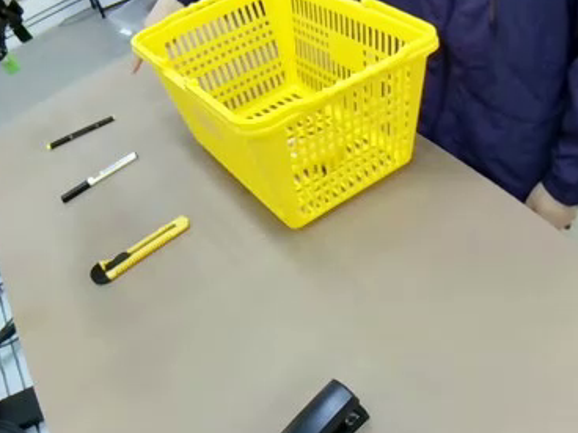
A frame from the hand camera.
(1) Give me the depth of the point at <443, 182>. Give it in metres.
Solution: 0.698 m
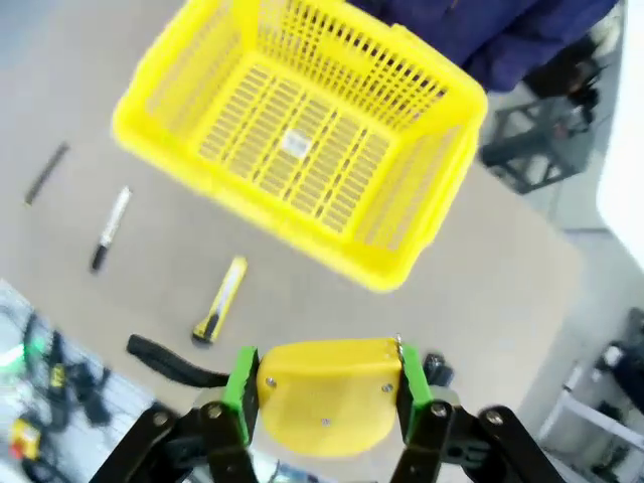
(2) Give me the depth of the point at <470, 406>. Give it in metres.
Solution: 0.593 m
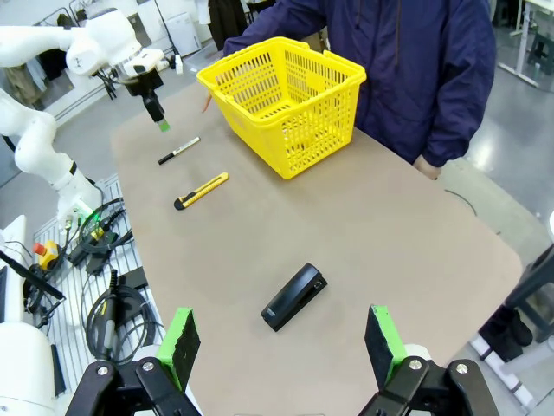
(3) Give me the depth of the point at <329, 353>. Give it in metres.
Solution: 0.445 m
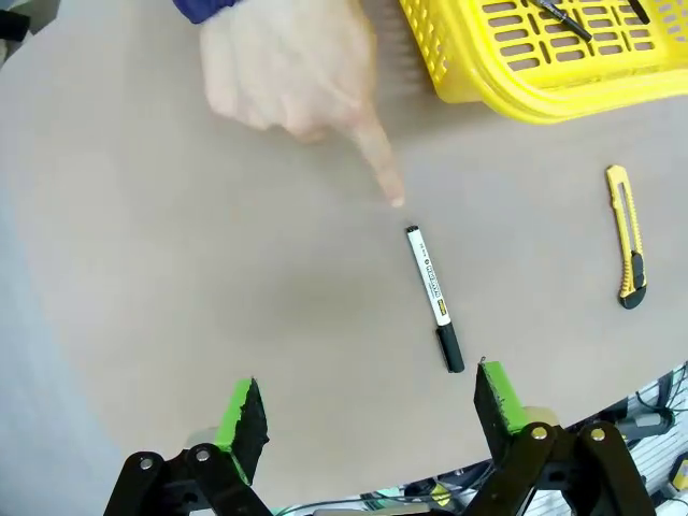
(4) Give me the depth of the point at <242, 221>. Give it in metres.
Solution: 0.316 m
